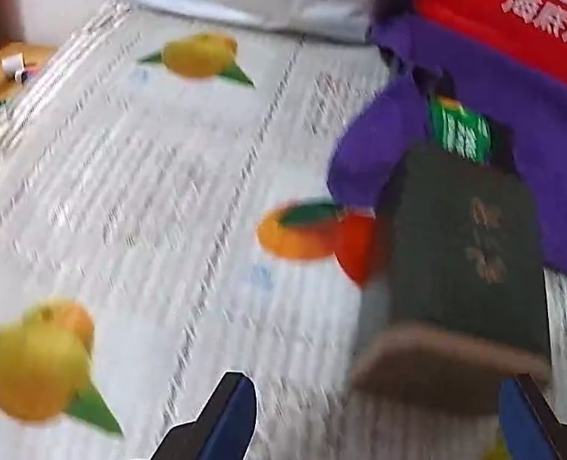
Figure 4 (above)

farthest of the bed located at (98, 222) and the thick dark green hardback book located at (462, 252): The bed.
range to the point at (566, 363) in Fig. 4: 24.2 cm.
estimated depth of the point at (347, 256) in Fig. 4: 25.6 cm.
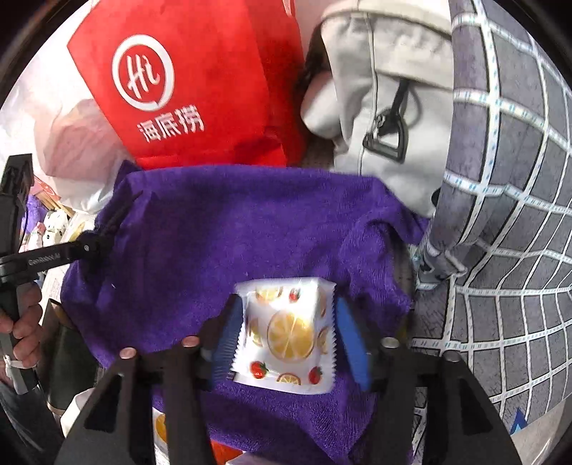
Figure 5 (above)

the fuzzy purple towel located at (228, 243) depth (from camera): 19.3 cm.
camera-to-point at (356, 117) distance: 14.8 cm.
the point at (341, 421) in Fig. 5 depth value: 9.1 cm.
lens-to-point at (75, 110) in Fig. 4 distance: 28.3 cm.
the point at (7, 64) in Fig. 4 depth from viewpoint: 52.8 cm.
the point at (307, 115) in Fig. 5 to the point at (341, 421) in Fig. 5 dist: 22.4 cm.
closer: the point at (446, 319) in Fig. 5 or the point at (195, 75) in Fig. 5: The point at (446, 319) in Fig. 5.
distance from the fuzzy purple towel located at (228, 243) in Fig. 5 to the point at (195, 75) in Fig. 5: 15.0 cm.
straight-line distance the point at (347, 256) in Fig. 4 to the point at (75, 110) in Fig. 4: 20.2 cm.
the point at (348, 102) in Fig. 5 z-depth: 14.2 cm.
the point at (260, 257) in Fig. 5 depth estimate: 17.9 cm.
